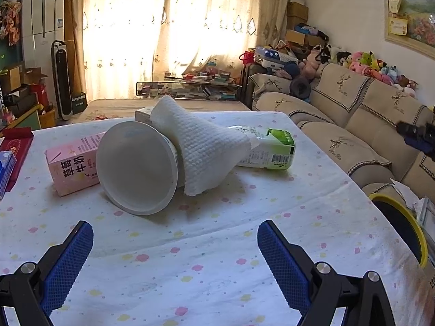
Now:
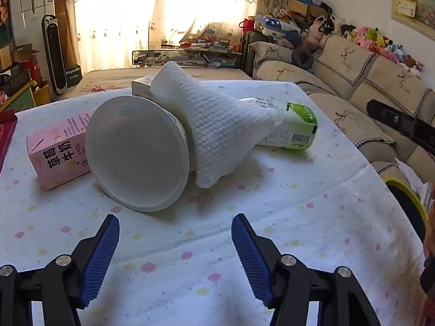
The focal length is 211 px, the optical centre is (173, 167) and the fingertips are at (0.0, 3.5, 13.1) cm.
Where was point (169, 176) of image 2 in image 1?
[161, 187]
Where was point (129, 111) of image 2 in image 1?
[132, 134]
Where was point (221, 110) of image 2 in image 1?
[205, 134]
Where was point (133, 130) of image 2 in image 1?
[135, 149]
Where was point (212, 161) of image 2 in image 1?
[196, 174]
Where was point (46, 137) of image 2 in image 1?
[63, 152]
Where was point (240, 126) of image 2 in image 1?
[220, 146]
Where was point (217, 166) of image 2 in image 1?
[201, 178]
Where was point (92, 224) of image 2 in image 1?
[98, 224]
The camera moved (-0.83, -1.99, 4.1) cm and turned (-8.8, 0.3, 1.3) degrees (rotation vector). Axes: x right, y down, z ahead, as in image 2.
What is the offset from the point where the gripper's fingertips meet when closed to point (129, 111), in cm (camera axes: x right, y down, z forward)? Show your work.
Same point in image 1: (132, 134)
Lens distortion: too large to triangulate
Estimated depth ≈ 14.5 cm
Right of the camera ≈ -3.1 cm
Down from the camera ≈ -4.0 cm
From the fingertips = (right, down, depth) - fingertips = (-3.1, -4.0, 14.5) - (0.0, 3.5, 13.1) = (-3.1, -7.5, 1.4) cm
Between the fingers? no
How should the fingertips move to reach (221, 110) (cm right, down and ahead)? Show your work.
Same point in image 1: (205, 134)
Lens distortion: too large to triangulate
Estimated depth ≈ 15.5 cm
Right of the camera ≈ 3.7 cm
Down from the camera ≈ -4.4 cm
From the fingertips = (right, down, depth) - fingertips = (3.7, -4.4, 15.5) - (0.0, 3.5, 13.1) = (3.7, -7.9, 2.4) cm
Between the fingers? no
